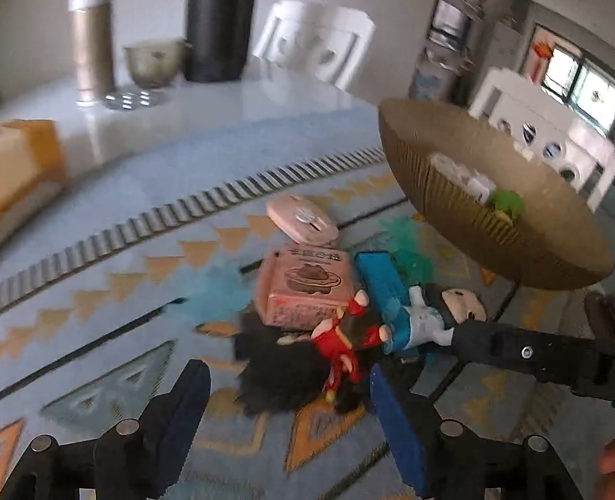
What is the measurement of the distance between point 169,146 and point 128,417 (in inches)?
10.15

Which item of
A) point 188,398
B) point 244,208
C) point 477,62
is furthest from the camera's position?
point 477,62

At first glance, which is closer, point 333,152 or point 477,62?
point 333,152

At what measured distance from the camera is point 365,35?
57.1cm

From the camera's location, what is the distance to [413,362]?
157 millimetres

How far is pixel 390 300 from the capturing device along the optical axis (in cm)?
17.5

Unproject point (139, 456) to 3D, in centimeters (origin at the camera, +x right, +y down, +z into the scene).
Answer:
(-3.9, 4.7, 5.4)

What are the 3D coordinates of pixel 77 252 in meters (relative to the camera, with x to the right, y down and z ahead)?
(-0.156, -0.002, 0.174)

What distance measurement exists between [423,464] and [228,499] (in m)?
0.091

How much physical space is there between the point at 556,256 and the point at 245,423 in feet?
0.639

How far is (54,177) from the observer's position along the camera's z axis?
0.190m

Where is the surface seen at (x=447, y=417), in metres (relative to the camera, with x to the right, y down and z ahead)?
(0.078, 0.088, 0.142)

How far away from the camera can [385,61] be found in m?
1.275

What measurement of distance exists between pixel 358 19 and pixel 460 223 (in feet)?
2.075

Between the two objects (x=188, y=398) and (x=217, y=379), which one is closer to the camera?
(x=188, y=398)

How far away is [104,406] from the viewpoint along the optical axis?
11.4 centimetres

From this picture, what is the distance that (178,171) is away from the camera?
0.255m

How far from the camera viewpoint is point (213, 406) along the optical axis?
0.129m

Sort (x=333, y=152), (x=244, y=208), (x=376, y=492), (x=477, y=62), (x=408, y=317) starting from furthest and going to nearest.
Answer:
(x=477, y=62), (x=333, y=152), (x=244, y=208), (x=408, y=317), (x=376, y=492)

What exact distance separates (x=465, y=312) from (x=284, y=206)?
0.140 meters

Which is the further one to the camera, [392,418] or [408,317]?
[408,317]

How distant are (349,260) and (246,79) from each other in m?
0.467

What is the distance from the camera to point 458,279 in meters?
0.221
